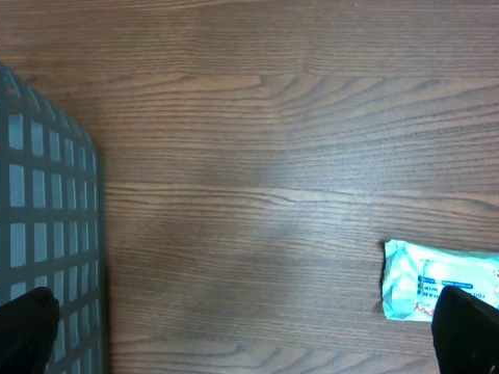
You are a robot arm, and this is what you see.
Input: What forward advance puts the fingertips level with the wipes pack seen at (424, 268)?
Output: 0.179 meters
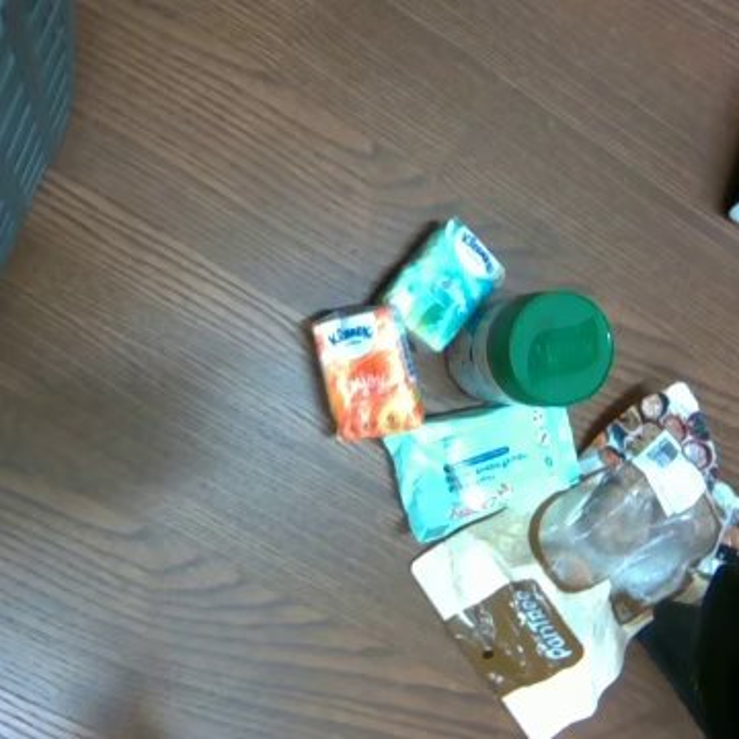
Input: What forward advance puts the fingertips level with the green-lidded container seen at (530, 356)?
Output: 0.258 meters
